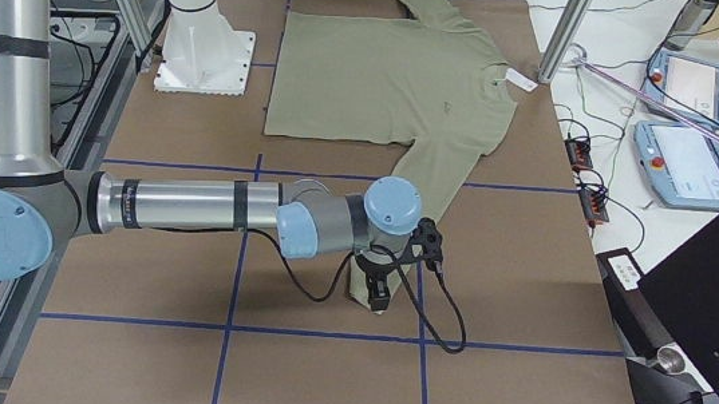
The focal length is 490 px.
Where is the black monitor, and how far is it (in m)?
(702, 292), 0.864 m
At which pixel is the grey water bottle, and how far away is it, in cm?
(698, 11), 156.9 cm
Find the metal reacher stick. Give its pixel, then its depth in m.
(659, 103), 1.503 m
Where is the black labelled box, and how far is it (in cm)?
(643, 336), 106.5 cm
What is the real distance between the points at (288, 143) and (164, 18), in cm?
48.5
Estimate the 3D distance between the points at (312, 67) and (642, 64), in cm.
108.5
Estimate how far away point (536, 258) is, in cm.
111.6
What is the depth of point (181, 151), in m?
1.29
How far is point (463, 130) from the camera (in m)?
1.33
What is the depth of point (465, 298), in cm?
106.1
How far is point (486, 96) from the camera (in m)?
1.40
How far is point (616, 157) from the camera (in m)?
1.41
